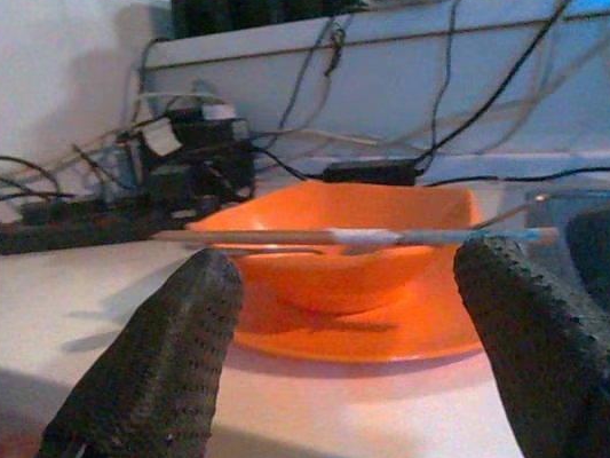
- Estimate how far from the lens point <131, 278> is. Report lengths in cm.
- around 40.8 cm
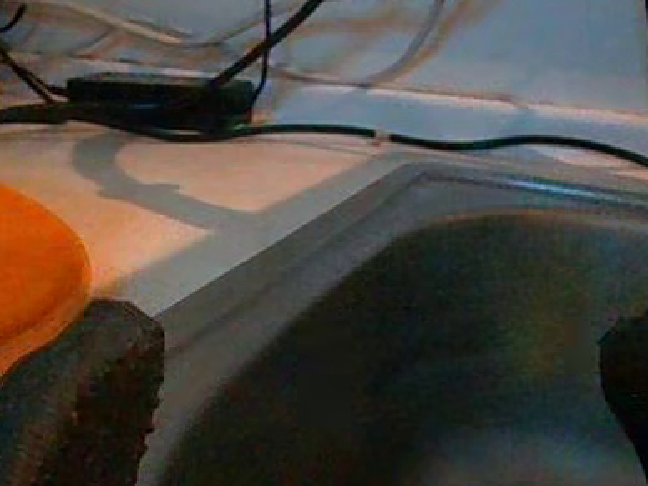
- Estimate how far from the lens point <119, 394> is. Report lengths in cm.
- around 8.0 cm
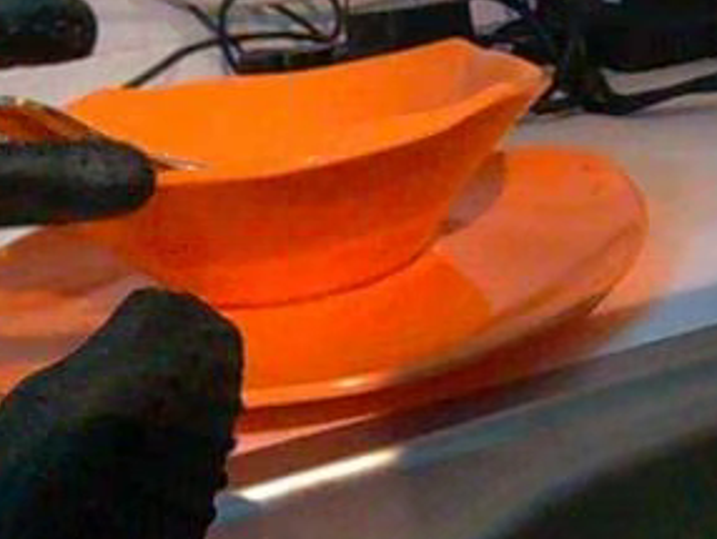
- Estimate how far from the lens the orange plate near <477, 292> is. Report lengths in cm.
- around 28.7 cm
